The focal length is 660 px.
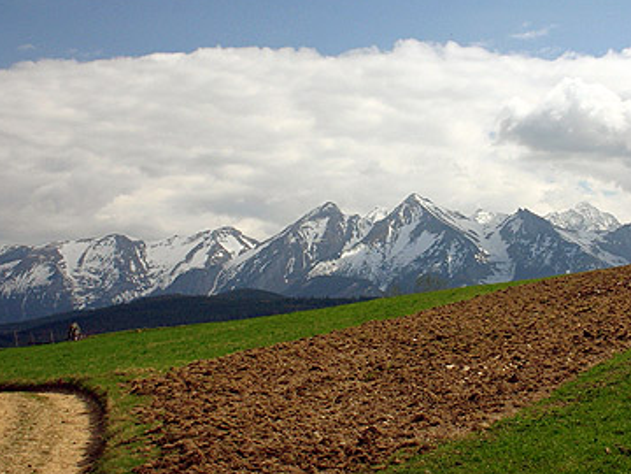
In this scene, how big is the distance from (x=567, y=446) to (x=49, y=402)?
94.4 feet

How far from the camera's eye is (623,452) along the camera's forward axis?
16551 millimetres

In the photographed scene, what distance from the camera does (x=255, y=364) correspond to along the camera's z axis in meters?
37.8

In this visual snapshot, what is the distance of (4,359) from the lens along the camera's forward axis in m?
53.7

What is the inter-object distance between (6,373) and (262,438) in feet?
90.9

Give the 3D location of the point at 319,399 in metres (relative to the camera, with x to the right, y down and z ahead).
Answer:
(0.29, 7.02, 29.08)

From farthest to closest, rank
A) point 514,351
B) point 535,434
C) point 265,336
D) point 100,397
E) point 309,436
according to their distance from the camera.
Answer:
point 265,336 → point 100,397 → point 514,351 → point 309,436 → point 535,434

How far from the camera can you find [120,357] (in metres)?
46.9

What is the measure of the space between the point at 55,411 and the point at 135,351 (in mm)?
12966

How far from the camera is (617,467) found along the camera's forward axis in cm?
1563

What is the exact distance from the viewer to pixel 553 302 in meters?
41.1

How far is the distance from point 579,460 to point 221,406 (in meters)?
17.6

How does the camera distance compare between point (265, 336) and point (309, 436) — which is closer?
point (309, 436)

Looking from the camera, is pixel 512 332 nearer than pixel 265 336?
Yes

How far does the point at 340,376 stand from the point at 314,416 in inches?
226

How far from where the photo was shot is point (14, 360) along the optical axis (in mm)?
51833

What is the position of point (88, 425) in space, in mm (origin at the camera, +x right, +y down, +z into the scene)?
(-10215, 8667, 32603)

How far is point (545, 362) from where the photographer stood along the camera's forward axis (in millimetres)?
27655

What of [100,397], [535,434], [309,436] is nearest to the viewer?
[535,434]

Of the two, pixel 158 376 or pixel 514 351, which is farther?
pixel 158 376

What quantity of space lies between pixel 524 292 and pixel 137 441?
30917 mm

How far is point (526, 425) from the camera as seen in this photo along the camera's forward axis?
20.8 m

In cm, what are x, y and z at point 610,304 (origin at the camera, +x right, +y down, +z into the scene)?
(1730, 401, 3681)
